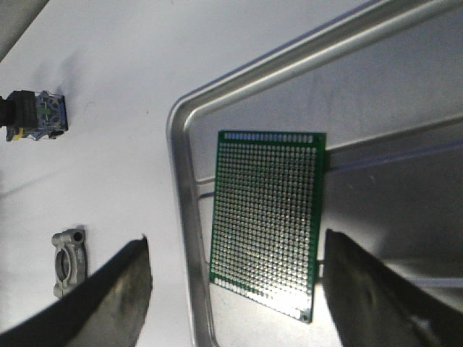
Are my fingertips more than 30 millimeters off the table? Yes
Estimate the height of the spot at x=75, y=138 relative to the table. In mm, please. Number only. 0
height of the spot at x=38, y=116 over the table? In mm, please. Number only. 23
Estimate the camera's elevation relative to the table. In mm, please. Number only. 136
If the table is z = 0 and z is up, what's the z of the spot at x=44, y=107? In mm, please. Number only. 18
